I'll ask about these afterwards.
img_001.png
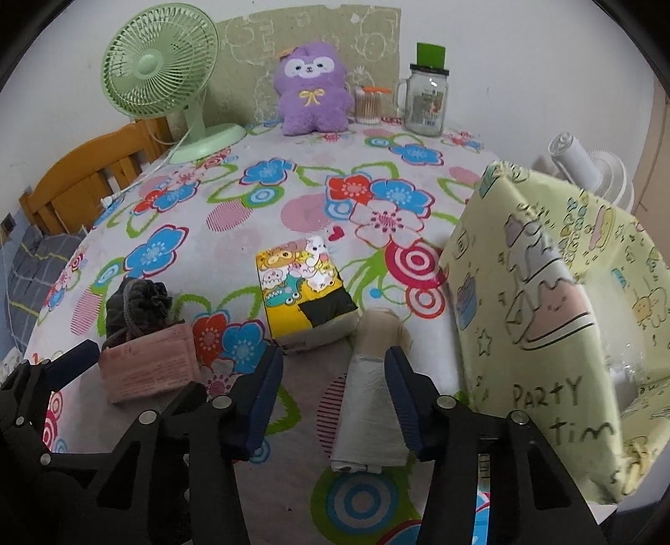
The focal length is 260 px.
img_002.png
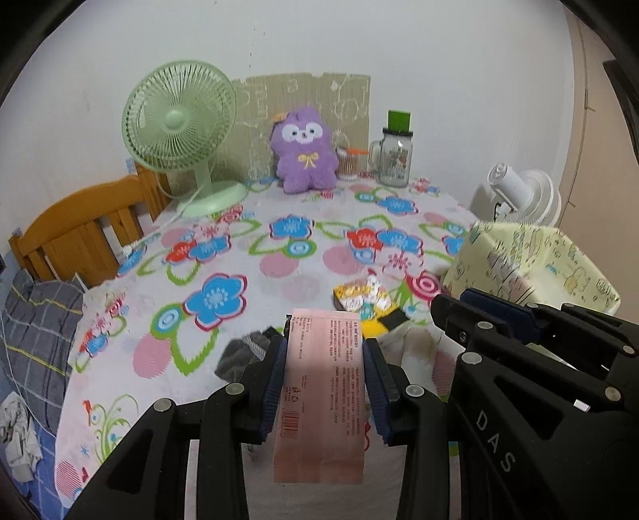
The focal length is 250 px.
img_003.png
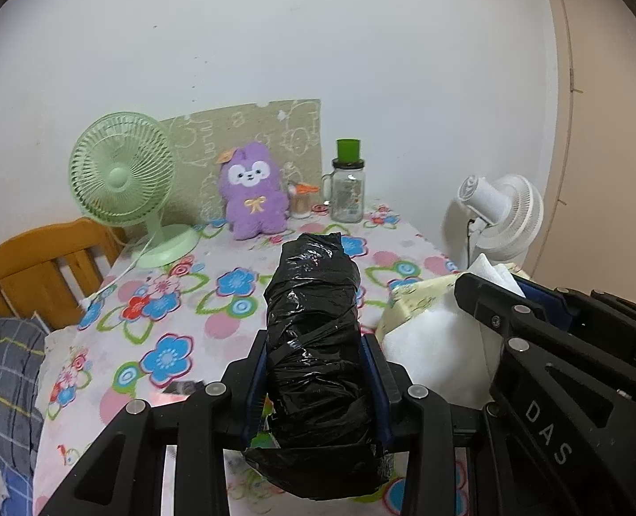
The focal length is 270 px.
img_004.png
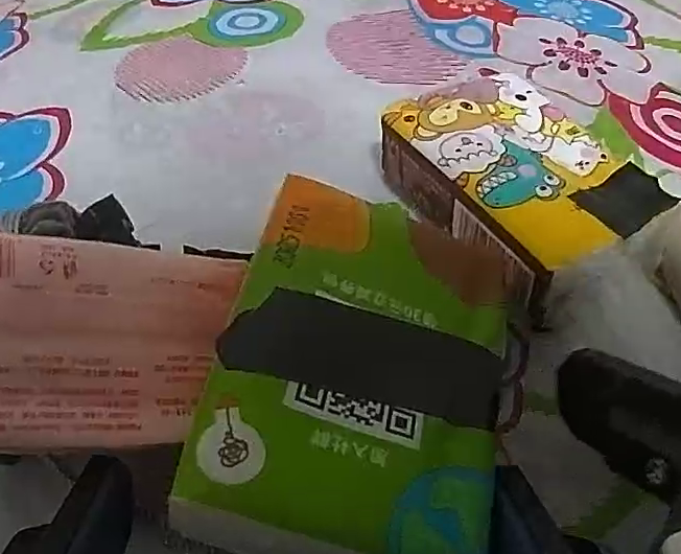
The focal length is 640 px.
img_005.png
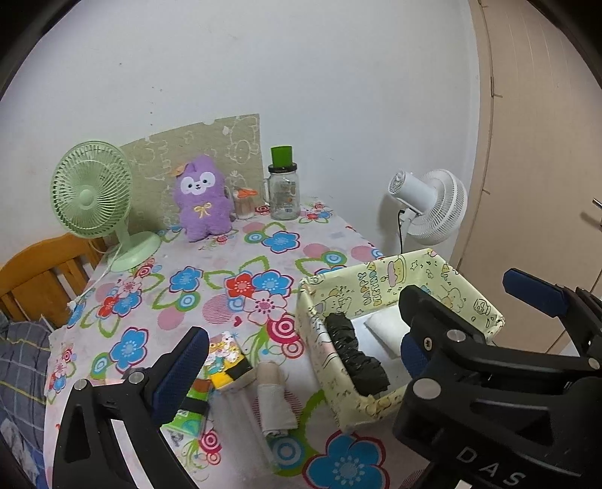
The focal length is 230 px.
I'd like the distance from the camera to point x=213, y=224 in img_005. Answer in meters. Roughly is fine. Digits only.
0.53
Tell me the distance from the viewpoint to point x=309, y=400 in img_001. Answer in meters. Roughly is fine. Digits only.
0.14
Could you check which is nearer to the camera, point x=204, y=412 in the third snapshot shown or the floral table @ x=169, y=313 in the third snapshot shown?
point x=204, y=412 in the third snapshot shown
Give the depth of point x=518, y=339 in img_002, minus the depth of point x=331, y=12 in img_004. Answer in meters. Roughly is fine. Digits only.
-0.18
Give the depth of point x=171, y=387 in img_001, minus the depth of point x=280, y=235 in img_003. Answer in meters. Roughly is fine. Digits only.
-0.46
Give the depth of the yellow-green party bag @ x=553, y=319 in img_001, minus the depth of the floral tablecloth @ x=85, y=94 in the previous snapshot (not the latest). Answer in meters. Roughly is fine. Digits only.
-0.17
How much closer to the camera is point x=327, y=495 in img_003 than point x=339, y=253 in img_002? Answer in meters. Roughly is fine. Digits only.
0.28
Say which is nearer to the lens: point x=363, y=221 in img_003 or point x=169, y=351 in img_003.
point x=169, y=351 in img_003
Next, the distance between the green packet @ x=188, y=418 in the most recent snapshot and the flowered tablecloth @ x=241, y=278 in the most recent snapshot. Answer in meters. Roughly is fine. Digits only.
0.27
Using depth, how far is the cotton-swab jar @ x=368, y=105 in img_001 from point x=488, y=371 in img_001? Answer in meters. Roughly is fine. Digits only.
0.50
